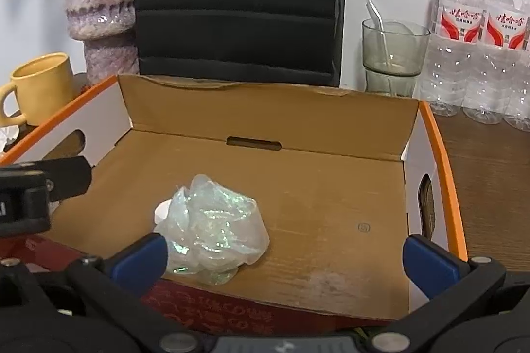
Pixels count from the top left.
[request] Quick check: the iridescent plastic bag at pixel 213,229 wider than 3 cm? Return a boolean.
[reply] True
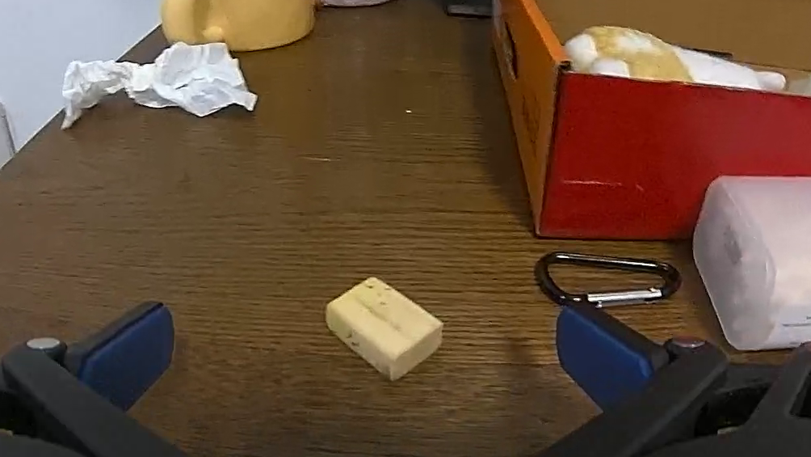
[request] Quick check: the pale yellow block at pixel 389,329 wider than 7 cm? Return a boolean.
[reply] False
